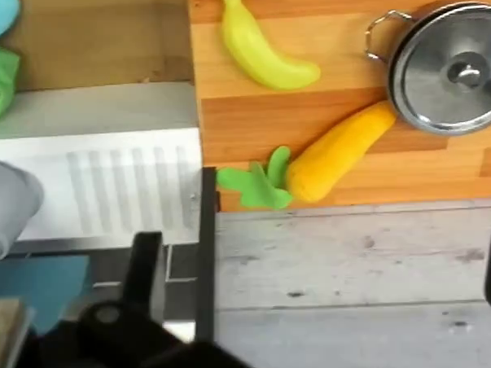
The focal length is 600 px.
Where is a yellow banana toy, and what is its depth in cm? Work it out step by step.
Position in the image: (265, 58)
Edge pixels: (222, 8), (299, 89)
Apparent size = sqrt((299 - 222)**2 + (89 - 8)**2) = 112 px
Real size ~ 8.0 cm
Distance = focal length * real size / apparent size = 600 * 8.0 / 112 = 42.9 cm
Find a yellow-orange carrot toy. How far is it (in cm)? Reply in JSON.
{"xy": [341, 152], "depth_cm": 46.4}
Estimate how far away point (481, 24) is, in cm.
40.6
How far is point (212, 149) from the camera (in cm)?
49.6
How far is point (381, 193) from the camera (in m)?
0.511
